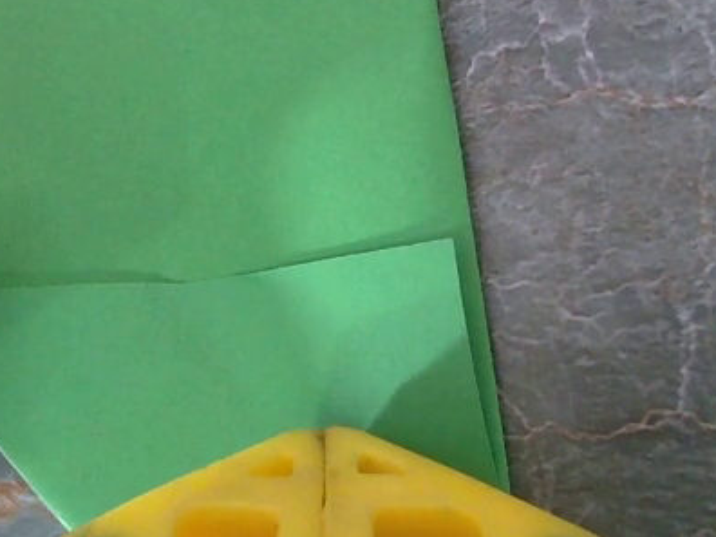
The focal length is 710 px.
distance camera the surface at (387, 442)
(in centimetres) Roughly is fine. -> 10 cm.
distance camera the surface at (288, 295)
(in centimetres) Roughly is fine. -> 10 cm.
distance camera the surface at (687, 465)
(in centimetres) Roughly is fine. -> 8 cm.
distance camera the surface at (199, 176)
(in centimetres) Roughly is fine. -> 11 cm.
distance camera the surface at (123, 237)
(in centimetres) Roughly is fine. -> 12 cm.
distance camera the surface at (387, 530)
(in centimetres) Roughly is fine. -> 8 cm.
